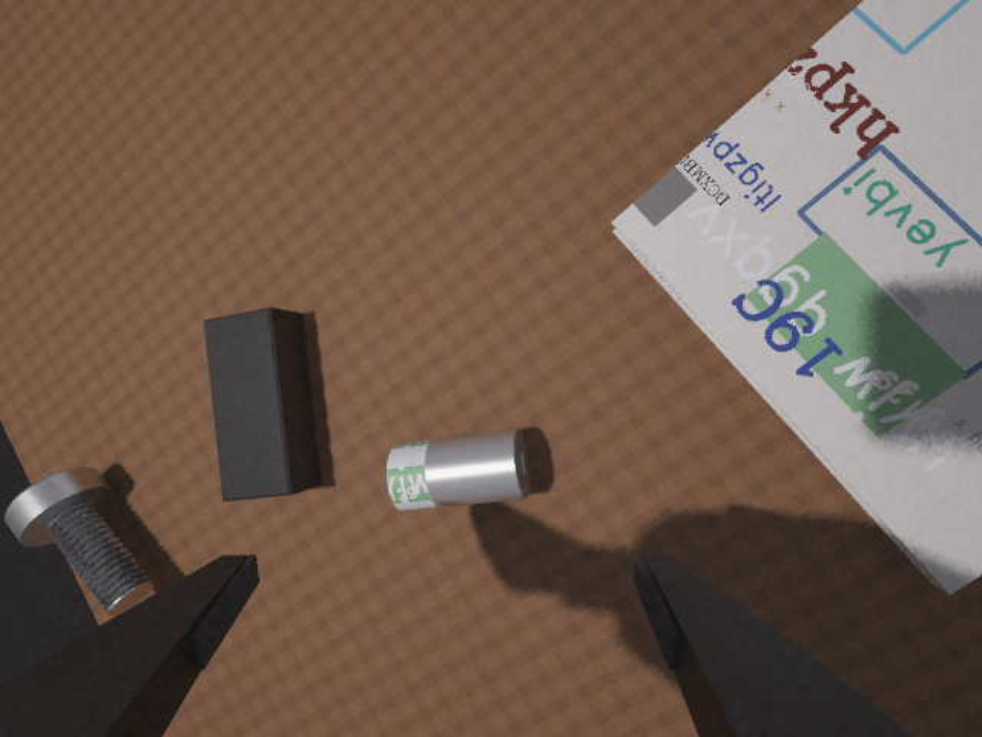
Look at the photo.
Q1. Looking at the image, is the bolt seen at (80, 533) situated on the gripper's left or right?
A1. left

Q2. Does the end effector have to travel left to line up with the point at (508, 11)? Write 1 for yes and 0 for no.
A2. 0

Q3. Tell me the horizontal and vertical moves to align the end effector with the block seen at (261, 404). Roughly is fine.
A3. left 81mm; up 12mm

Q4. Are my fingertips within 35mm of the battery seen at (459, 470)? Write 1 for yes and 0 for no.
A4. 0

